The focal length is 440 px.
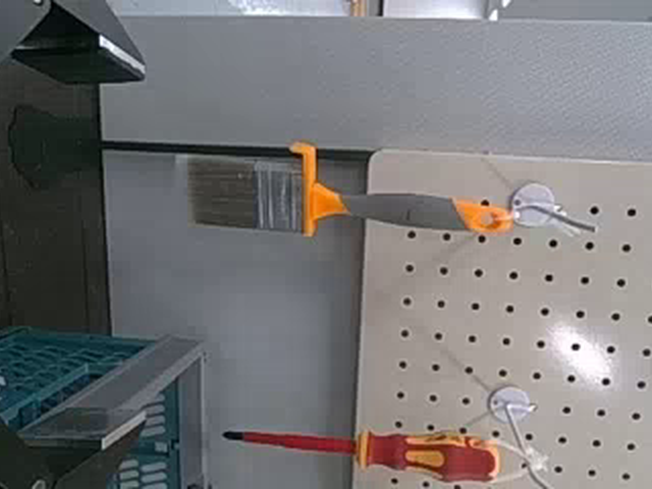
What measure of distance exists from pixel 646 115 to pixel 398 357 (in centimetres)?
29.3

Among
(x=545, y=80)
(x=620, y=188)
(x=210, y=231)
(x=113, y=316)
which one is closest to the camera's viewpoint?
(x=620, y=188)

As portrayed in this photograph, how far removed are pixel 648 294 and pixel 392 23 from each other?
0.310 meters

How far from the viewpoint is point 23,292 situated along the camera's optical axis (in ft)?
1.229

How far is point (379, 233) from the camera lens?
374 mm

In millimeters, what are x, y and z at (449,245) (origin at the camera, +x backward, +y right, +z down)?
(-364, 104, 1)

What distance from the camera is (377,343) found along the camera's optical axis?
0.388 meters

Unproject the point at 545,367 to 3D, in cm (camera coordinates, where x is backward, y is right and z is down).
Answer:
(-36.4, 18.8, 10.6)

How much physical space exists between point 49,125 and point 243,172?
0.635ft

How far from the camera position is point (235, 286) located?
0.434m

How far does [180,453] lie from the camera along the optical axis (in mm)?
346

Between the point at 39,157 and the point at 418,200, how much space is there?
308mm

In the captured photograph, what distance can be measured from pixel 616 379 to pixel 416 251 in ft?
0.666

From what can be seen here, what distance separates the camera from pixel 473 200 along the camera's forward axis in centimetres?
35.3

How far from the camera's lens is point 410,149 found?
38.3 cm

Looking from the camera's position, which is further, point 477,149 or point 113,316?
point 113,316

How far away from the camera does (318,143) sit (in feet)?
1.295

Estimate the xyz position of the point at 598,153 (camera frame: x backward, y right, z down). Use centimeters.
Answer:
(-35.8, 23.2, -7.8)

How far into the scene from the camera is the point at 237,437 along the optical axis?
0.386m

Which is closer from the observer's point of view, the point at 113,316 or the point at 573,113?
the point at 573,113

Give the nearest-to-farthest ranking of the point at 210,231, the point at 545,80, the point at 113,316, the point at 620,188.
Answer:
1. the point at 620,188
2. the point at 545,80
3. the point at 210,231
4. the point at 113,316

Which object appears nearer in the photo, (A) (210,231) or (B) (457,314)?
(B) (457,314)

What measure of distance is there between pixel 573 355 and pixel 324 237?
23.9 cm
